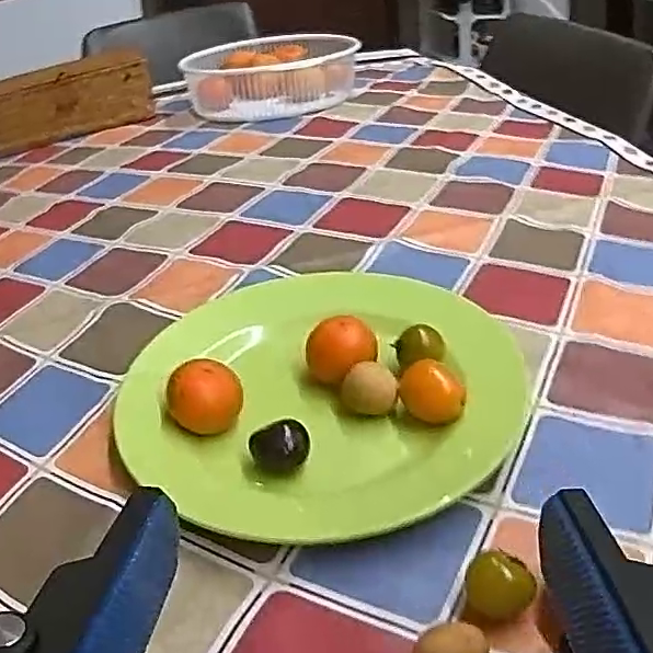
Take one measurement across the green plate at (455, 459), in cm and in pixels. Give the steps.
Actual span: about 21.7 cm
Edges: (112, 425), (531, 390)
Span in pixels = sqrt((531 - 112)^2 + (425 - 390)^2) = 420 px
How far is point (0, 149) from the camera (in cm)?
85.8
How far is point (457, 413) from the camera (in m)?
0.331
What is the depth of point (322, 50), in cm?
97.5
